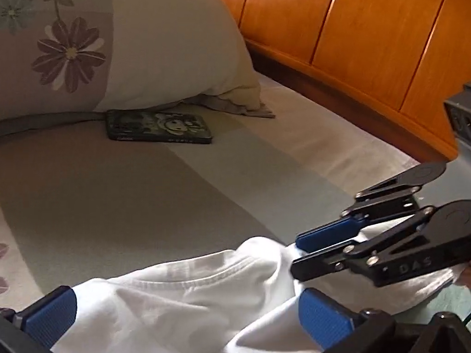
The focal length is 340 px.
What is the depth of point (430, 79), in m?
0.57
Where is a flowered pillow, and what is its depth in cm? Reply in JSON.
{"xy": [64, 33], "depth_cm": 40.1}
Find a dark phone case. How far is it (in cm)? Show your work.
Pixel: (159, 126)
Opposite edges: (104, 124), (208, 127)
Size in pixels = sqrt((208 - 104)**2 + (127 - 124)**2) = 104 px
Actual size ~ 14.8 cm
Depth = focal length * actual size / size in pixels = 340 * 14.8 / 104 = 48.4 cm
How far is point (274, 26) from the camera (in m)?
0.83
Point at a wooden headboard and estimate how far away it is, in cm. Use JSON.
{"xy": [376, 5], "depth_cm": 60.8}
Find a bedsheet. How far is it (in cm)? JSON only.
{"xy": [100, 212], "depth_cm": 33.4}
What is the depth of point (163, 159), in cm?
41.9
